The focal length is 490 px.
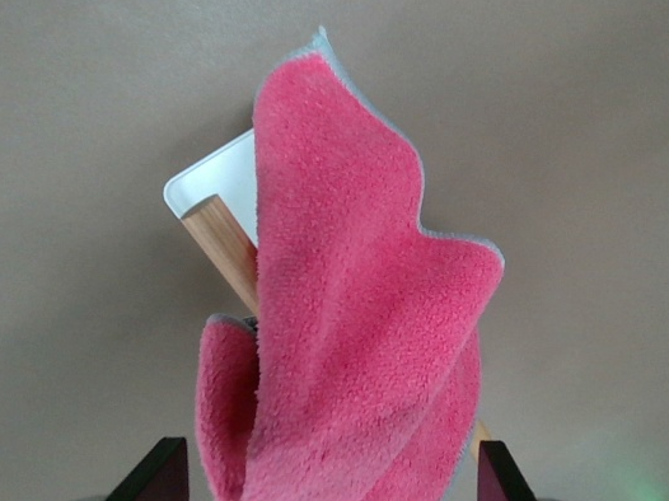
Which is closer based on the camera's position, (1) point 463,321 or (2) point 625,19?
(1) point 463,321

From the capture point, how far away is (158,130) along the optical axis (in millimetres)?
274

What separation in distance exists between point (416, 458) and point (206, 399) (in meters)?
0.10

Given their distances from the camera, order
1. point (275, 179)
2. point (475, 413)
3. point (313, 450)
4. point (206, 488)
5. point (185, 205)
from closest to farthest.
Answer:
point (313, 450) → point (275, 179) → point (475, 413) → point (185, 205) → point (206, 488)

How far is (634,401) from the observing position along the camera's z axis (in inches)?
16.51

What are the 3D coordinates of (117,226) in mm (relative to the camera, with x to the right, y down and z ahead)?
(-122, -13, 286)

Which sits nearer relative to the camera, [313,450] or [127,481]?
[127,481]

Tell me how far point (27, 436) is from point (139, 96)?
0.730 ft

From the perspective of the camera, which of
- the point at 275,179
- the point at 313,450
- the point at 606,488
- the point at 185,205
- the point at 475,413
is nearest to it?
the point at 313,450

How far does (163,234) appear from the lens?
0.960ft

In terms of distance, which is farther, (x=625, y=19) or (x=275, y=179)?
(x=625, y=19)

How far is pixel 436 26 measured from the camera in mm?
284

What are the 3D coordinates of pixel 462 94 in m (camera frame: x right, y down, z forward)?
(0.079, -0.096, 0.300)

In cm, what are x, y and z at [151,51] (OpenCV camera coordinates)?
(-9.4, -10.2, 26.2)

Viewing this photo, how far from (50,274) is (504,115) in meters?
0.29

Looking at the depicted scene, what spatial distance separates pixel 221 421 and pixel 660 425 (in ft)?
1.48

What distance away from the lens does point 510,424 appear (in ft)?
1.30

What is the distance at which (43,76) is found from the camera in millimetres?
256

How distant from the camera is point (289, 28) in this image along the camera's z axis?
0.887ft

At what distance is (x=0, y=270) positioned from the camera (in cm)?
28.1

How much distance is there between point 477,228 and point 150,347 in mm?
226

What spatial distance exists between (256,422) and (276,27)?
21.0 centimetres

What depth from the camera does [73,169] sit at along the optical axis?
10.72 inches
